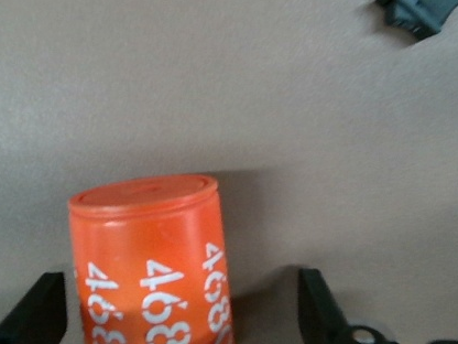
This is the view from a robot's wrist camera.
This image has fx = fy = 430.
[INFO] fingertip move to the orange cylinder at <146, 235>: left: 0.6 centimeters, up: 3.7 centimeters, back: 4.9 centimeters
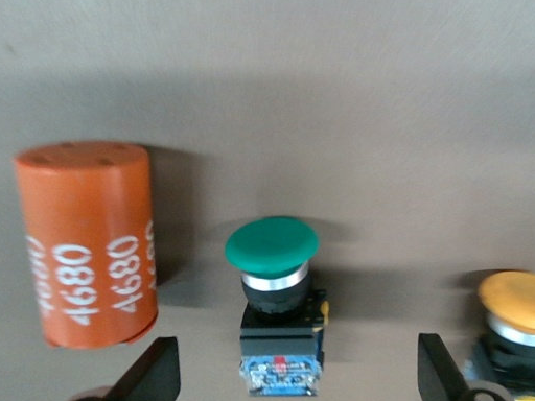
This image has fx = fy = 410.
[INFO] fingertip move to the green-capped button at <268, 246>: left: 1.3 centimeters, up: 3.9 centimeters, forward: 0.4 centimeters
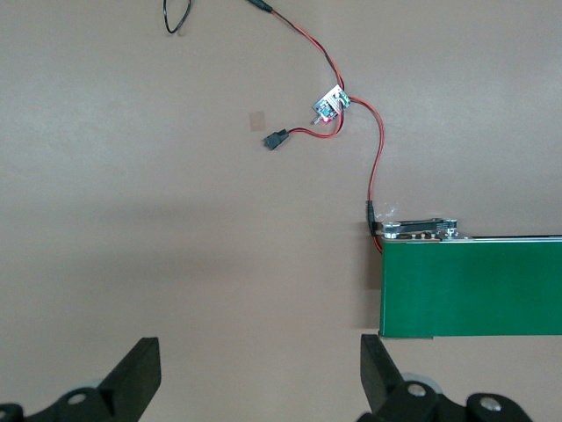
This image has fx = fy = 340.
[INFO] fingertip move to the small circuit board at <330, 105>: right: 8.2 centimeters, up: 19.7 centimeters, forward: 37.7 centimeters
